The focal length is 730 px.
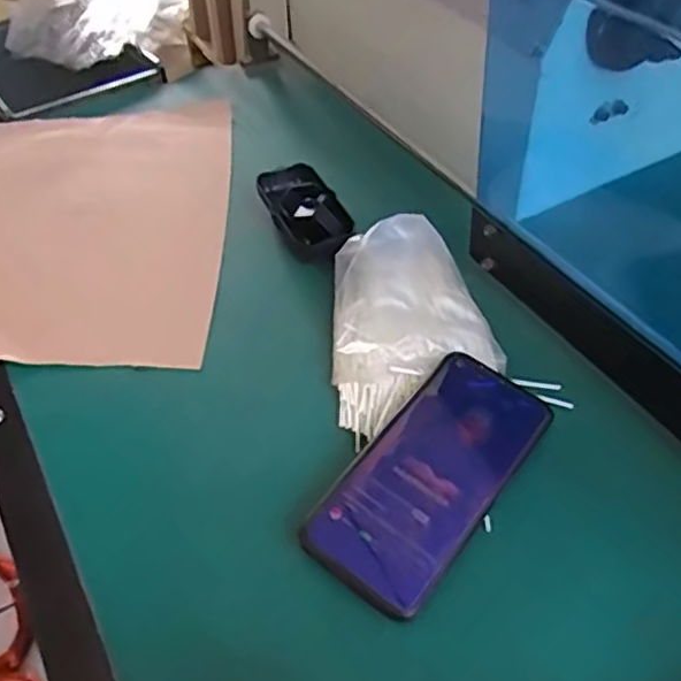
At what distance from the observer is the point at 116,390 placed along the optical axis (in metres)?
0.495

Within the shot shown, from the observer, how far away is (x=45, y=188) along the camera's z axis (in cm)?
67.3

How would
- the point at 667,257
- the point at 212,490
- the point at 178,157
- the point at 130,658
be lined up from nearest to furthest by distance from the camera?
the point at 130,658 → the point at 212,490 → the point at 667,257 → the point at 178,157

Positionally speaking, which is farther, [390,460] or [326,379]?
[326,379]

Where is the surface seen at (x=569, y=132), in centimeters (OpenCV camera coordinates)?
(18.5, -16.7, 58.8)

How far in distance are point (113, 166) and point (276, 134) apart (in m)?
0.161

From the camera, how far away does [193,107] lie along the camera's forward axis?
77.2 cm

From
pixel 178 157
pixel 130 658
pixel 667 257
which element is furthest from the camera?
pixel 178 157

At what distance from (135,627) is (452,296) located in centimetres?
29.8

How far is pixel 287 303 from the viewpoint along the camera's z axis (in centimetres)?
54.4

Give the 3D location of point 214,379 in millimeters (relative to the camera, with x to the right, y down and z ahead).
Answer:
(-87, 27, 504)

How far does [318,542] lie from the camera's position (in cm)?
39.0

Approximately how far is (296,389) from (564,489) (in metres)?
0.180

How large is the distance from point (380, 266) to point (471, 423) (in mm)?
136

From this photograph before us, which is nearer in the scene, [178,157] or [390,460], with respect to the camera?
[390,460]

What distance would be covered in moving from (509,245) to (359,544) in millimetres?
247

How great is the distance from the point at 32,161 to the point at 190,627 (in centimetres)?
48.4

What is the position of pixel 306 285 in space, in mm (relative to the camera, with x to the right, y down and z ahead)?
(-26, -42, 557)

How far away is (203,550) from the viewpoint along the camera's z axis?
43.3 cm

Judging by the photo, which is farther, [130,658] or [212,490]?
[212,490]

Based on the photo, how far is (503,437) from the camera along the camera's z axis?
0.438 meters

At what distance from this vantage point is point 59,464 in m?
0.457

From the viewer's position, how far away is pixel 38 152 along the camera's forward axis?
703 millimetres
